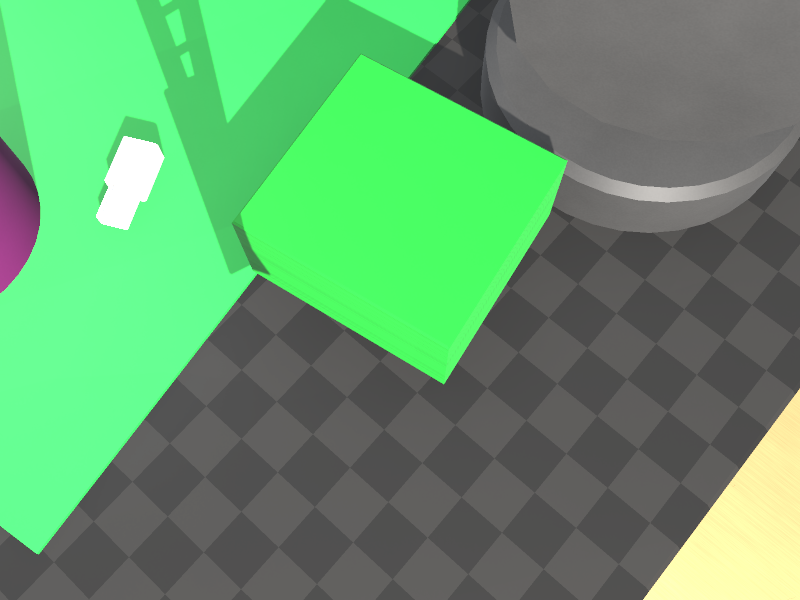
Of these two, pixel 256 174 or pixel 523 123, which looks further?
pixel 256 174

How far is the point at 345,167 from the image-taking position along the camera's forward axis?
312mm

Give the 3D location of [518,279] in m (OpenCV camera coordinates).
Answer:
(0.048, -0.008, 0.348)

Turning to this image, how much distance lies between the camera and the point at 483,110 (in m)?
0.369

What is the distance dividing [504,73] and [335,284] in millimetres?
114

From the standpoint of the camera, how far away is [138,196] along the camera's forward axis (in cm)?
35.4

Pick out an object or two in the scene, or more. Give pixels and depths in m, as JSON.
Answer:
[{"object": "plug", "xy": [129, 181], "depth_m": 0.349}]

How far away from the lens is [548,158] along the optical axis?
31.3 cm

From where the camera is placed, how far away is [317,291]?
12.56 inches

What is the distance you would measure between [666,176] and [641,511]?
12.4 centimetres

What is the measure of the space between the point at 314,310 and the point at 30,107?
158 millimetres

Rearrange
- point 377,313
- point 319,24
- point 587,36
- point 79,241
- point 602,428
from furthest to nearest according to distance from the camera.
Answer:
point 319,24, point 79,241, point 602,428, point 377,313, point 587,36

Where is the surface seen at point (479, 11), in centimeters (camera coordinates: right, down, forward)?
(3.6, -13.2, 39.5)

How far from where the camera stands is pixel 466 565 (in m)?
0.309

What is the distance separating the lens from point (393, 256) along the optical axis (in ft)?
0.984

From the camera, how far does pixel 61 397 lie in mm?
331

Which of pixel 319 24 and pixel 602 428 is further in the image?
pixel 319 24

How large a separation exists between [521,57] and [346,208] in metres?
0.100
